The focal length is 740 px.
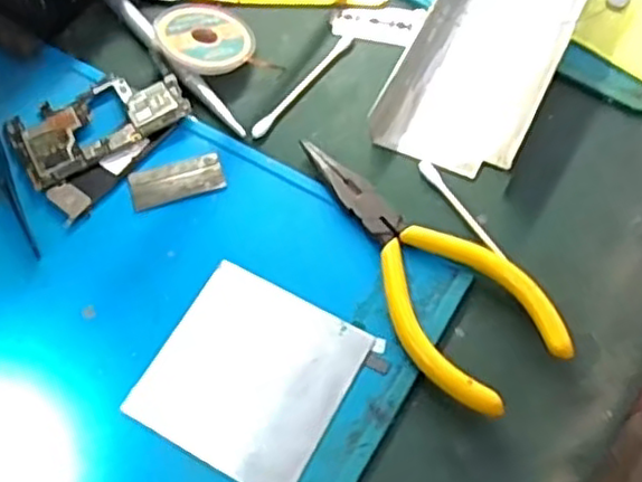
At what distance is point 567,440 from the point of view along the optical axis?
0.258m

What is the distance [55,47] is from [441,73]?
0.589ft

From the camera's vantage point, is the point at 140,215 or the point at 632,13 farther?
the point at 632,13

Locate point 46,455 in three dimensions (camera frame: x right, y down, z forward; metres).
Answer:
(-0.095, 0.074, 0.257)

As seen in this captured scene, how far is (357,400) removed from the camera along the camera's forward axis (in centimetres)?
26.3

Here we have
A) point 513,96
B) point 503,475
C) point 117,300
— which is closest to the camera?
point 503,475

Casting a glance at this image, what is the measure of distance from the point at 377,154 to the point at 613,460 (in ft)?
1.088

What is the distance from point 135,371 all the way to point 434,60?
187 millimetres

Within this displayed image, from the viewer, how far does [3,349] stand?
0.911ft

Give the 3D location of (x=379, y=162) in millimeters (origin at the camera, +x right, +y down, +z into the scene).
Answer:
(25, -33, 314)

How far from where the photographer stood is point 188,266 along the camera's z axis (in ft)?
0.956

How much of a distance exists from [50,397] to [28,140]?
0.378ft

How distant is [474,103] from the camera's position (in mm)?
326

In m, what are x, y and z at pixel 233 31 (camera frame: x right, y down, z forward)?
(-0.041, -0.097, 0.339)

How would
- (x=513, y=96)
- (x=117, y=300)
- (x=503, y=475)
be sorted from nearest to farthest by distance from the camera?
(x=503, y=475) < (x=117, y=300) < (x=513, y=96)

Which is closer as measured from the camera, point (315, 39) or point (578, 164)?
point (578, 164)

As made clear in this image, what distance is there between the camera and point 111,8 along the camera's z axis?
356mm

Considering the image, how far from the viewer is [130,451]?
0.257m

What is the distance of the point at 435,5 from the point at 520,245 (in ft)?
0.401

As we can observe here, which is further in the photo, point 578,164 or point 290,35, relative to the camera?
point 290,35

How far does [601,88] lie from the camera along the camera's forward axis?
32.4 centimetres

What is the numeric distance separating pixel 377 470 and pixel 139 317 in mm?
105

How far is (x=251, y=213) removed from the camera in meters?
0.301
